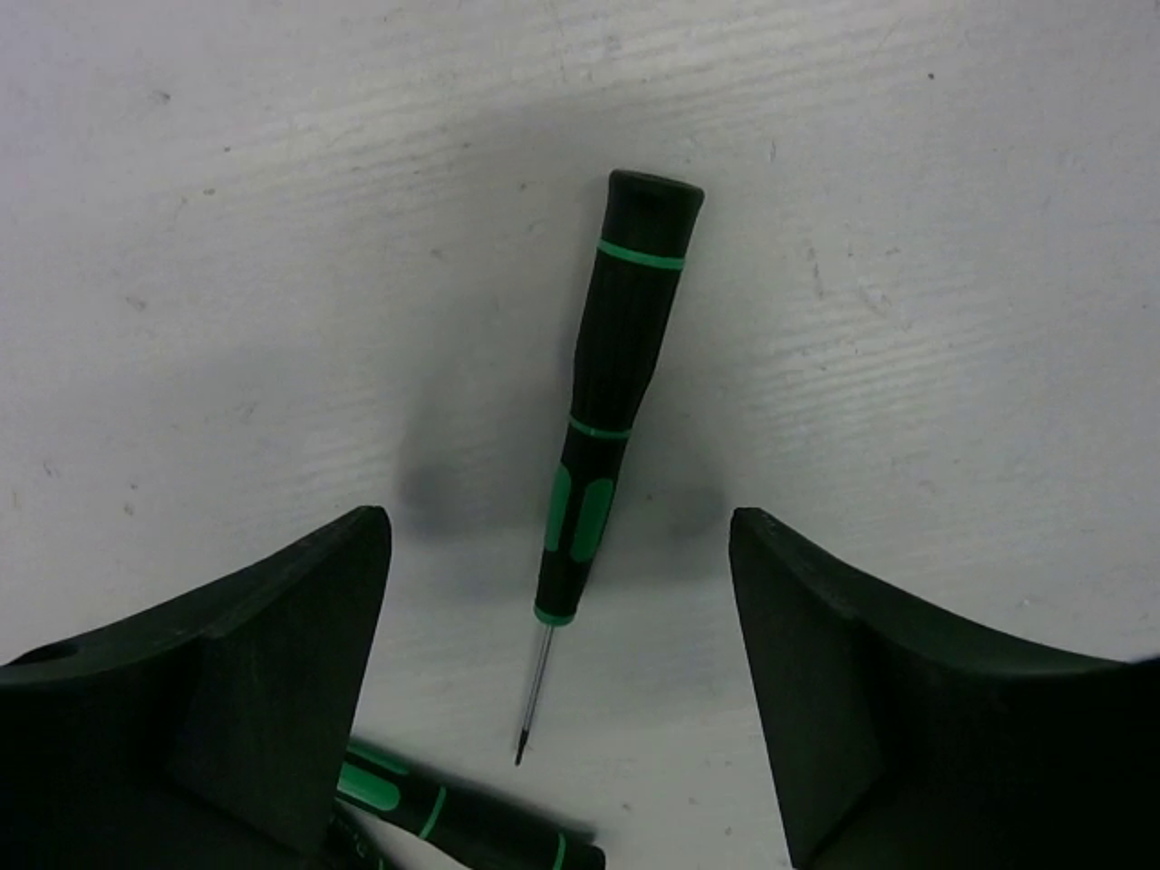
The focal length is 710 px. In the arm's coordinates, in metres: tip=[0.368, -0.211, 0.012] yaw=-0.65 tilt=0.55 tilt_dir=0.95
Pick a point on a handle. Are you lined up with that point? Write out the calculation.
Handle: at (484, 832)
Where the gripper would land: (556, 522)
Error right in the picture ≈ -0.020 m
Error up in the picture ≈ -0.087 m
Picture right, in the arm's axes = (cos(yaw), sin(yaw)) = (cos(-0.65), sin(-0.65)) = (0.796, -0.605)
Picture up, in the arm's axes = (-sin(yaw), cos(yaw)) = (0.605, 0.796)
Move = error right × picture right + error up × picture up = -0.020 × (0.796, -0.605) + (-0.087) × (0.605, 0.796) = (-0.069, -0.057) m
Target = tip + move = (0.368, -0.211) + (-0.069, -0.057) = (0.299, -0.268) m
Distance to move = √((-0.069)² + (-0.057)²) = 0.089 m
Lined up (within 0.02 m)? 0.089 ≥ 0.02, so no
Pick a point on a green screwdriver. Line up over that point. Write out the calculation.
Green screwdriver: at (649, 216)
Where the gripper would land: (556, 522)
Error right in the picture ≈ 0.018 m
Error up in the picture ≈ 0.062 m
Picture right, in the arm's axes = (cos(yaw), sin(yaw)) = (cos(-0.65), sin(-0.65)) = (0.796, -0.605)
Picture up, in the arm's axes = (-sin(yaw), cos(yaw)) = (0.605, 0.796)
Move = error right × picture right + error up × picture up = 0.018 × (0.796, -0.605) + 0.062 × (0.605, 0.796) = (0.052, 0.038) m
Target = tip + move = (0.368, -0.211) + (0.052, 0.038) = (0.420, -0.173) m
Distance to move = √(0.052² + 0.038²) = 0.064 m
Lined up to begin with (within 0.02 m)? 0.064 ≥ 0.02, so no
